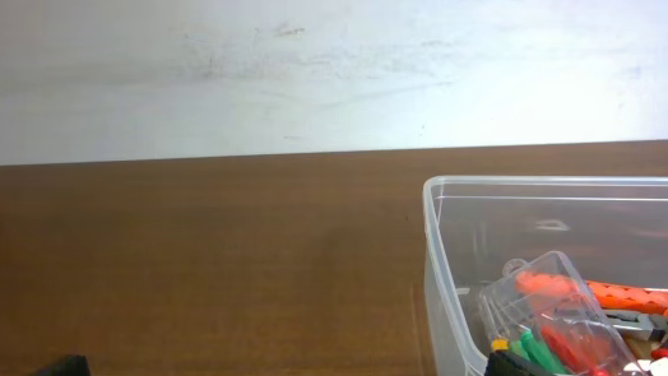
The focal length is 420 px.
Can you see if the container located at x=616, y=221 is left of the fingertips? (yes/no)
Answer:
no
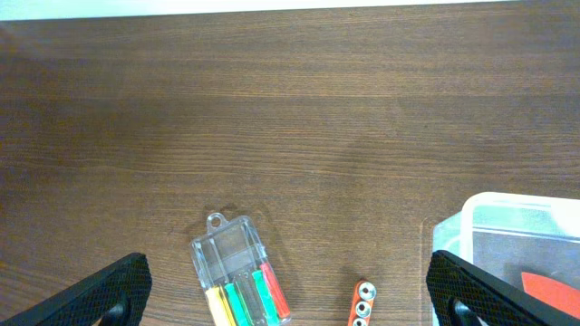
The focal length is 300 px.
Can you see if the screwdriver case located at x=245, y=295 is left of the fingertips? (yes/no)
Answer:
yes
